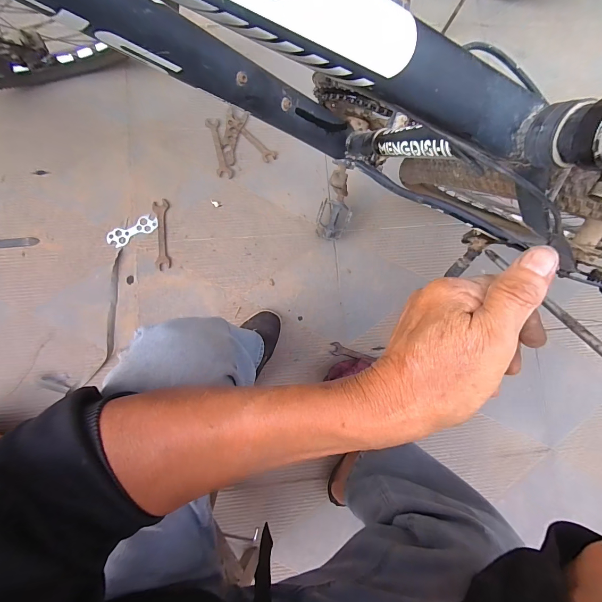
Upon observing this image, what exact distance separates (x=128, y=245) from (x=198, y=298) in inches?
8.51

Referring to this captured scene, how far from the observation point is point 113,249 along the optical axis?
2.421 ft

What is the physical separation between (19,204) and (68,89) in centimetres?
31.1

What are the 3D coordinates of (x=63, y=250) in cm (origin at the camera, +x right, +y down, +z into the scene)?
(-57.2, -12.1, 72.9)

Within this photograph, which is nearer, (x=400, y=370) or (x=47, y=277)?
(x=400, y=370)

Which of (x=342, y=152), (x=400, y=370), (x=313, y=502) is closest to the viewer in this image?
(x=400, y=370)

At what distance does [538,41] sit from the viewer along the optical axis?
910mm

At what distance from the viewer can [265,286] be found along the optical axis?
75.5cm

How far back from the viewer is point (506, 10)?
2.942ft

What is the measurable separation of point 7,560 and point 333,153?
0.53 m

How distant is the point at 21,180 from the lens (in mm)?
743

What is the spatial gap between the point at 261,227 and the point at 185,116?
0.35 m

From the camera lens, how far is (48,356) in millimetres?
709

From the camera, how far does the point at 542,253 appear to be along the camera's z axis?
15.3 centimetres

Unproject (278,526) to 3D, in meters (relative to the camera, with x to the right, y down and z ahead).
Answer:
(-0.051, 0.507, 0.680)

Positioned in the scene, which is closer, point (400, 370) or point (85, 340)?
point (400, 370)

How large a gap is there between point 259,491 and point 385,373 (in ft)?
2.21

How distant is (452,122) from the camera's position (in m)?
0.18

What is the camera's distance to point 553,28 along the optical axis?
0.91 m

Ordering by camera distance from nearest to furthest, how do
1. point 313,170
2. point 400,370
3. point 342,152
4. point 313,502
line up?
point 400,370
point 342,152
point 313,502
point 313,170

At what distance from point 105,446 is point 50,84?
1.00 metres

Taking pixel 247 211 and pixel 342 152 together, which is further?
pixel 247 211

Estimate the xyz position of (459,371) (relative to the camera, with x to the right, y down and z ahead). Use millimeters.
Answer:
(78, 35, 149)
